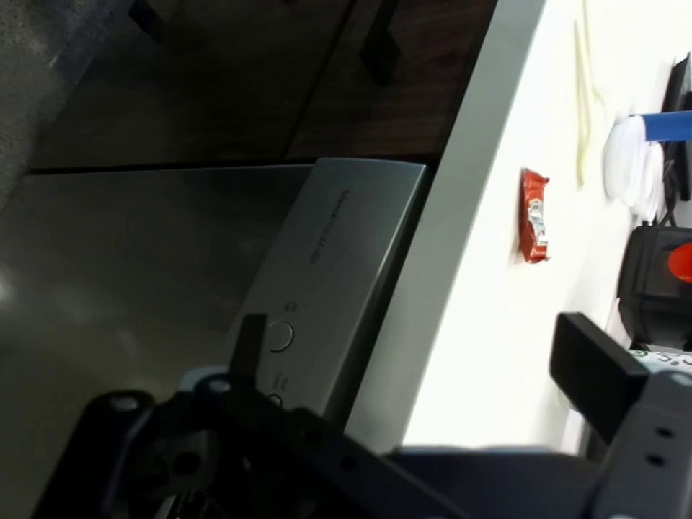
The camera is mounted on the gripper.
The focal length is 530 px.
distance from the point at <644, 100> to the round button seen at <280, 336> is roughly 21.7 inches
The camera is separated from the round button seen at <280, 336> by 13.3 inches.
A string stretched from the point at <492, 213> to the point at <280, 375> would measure 6.7 inches.
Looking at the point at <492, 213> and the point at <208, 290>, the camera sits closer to the point at <492, 213>.
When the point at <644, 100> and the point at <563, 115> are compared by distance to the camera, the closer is the point at <563, 115>.
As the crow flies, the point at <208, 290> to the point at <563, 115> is 12.4 inches.
